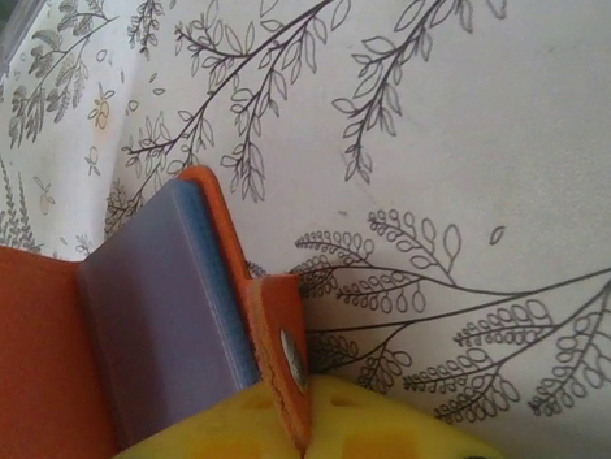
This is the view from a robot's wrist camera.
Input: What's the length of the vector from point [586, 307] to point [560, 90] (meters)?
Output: approximately 0.027 meters
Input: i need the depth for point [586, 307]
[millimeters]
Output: approximately 63 millimeters
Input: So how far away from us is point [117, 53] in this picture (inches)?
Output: approximately 5.4 inches
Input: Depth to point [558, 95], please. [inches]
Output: approximately 2.4 inches
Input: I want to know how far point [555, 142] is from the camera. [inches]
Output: approximately 2.5 inches
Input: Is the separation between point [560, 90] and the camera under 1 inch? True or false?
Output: false
